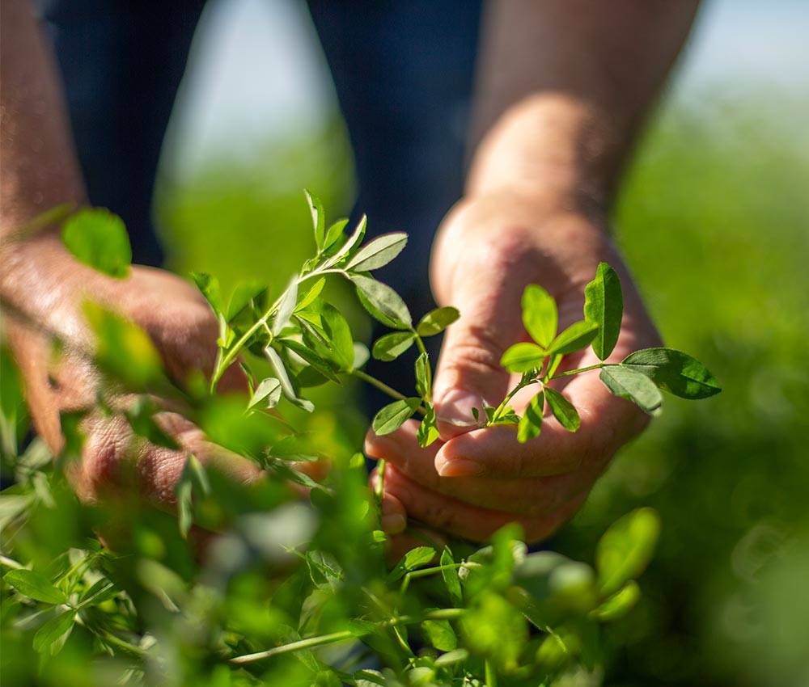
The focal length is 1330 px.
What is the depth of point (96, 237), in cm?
51.5
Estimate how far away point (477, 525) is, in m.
0.684
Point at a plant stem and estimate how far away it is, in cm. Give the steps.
Location: (342, 636)
Opposite edges: (229, 662), (462, 609)
Size in pixels = sqrt((462 - 229)^2 + (662 - 609)^2) = 239 px
Physical size ≈ 8.7 cm
Depth = focal length * physical size / size in pixels = 1330 * 8.7 / 239 = 48.4 cm
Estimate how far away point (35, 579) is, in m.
0.501
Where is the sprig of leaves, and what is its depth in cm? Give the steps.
Location: (603, 342)
Opposite edges: (501, 360), (706, 368)
Size in pixels = sqrt((706 - 501)^2 + (368 - 360)^2) = 205 px
Physical size ≈ 8.3 cm
Depth = focal length * physical size / size in pixels = 1330 * 8.3 / 205 = 53.8 cm
